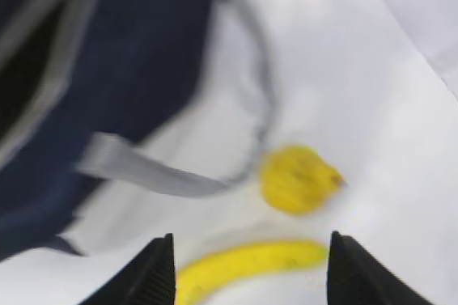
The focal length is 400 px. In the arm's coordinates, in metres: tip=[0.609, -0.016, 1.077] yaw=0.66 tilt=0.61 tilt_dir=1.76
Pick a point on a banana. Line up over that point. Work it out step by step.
Banana: pixel (246, 262)
Spot straight below the gripper: (159, 237)
Offset right in the picture: about 0.082 m
Offset up in the picture: about -0.025 m
Picture right, in the arm's axes = (cos(yaw), sin(yaw)) = (cos(0.66), sin(0.66)) = (0.790, 0.613)
Picture up, in the arm's axes = (-sin(yaw), cos(yaw)) = (-0.613, 0.790)
Move = offset right * picture right + offset up * picture up = 0.082 * (0.790, 0.613) + (-0.025) * (-0.613, 0.790) = (0.080, 0.031) m
New position = tip + move = (0.609, -0.016) + (0.080, 0.031) = (0.689, 0.015) m
Distance to move = sqrt(0.080^2 + 0.031^2) = 0.086 m
Lined up to begin with (within 0.02 m)? 0.086 >= 0.02, so no
